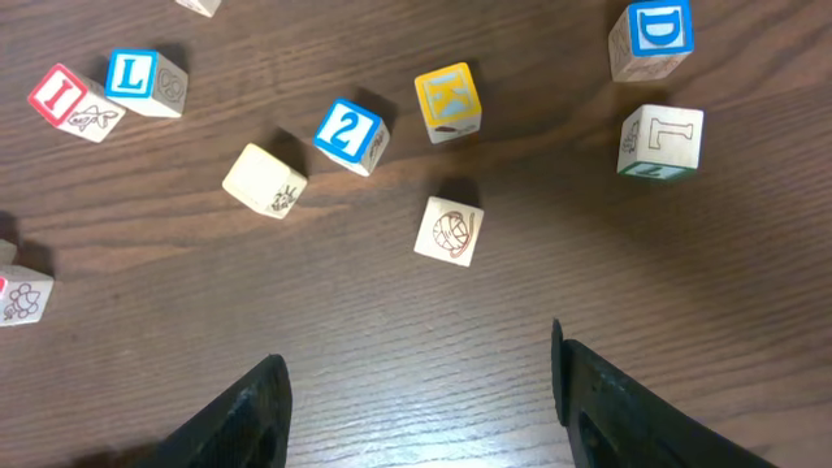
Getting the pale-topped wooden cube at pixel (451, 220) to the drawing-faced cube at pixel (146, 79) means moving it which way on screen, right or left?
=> left
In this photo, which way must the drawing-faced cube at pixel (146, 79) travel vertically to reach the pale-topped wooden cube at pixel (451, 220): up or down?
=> down
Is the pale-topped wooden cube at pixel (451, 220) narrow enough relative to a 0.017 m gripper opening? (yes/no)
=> no
